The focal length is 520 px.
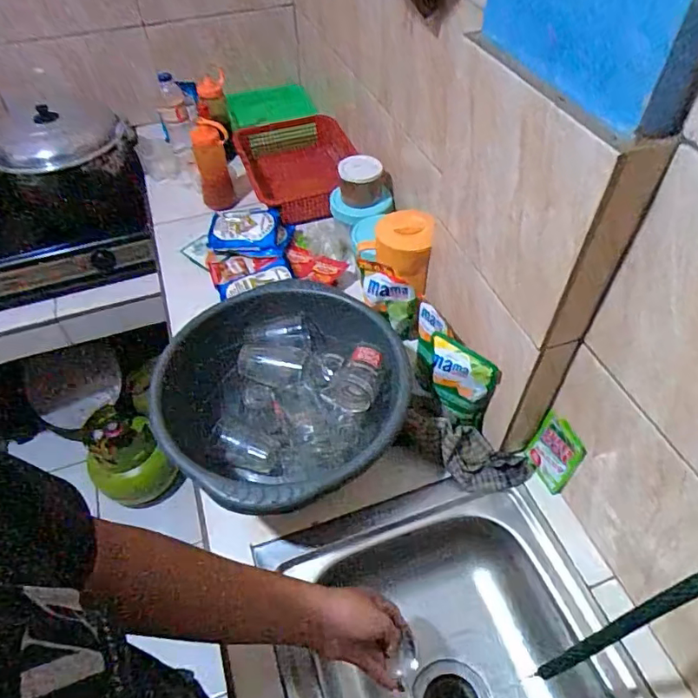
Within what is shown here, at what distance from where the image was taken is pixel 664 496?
0.578 metres

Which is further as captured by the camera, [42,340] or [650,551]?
[42,340]

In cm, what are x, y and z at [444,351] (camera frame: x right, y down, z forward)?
(13.8, 0.3, 76.2)

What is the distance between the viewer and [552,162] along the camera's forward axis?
0.529 meters

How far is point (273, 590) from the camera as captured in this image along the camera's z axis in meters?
0.548

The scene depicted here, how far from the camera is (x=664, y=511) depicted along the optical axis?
0.585m

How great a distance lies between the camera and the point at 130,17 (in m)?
1.541

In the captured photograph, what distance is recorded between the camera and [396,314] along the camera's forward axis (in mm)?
922

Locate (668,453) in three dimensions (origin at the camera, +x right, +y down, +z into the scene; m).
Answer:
(0.335, 0.110, 0.548)

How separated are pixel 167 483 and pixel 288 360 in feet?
3.260

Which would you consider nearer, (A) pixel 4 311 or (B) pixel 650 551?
(B) pixel 650 551

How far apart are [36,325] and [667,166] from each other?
1382mm

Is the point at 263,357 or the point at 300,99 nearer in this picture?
the point at 263,357

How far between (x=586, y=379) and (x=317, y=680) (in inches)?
19.45

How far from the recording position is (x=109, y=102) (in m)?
1.420

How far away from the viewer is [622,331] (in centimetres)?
56.6

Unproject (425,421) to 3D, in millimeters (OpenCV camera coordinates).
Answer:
(116, 110, 791)

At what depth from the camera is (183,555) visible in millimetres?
514

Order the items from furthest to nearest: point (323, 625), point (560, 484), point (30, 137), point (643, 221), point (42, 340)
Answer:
point (42, 340), point (30, 137), point (560, 484), point (323, 625), point (643, 221)

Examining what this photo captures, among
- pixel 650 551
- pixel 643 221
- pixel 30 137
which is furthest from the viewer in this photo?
pixel 30 137

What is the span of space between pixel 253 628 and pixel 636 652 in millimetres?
468

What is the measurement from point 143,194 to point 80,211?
0.159 m

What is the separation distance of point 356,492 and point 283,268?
48.7 cm
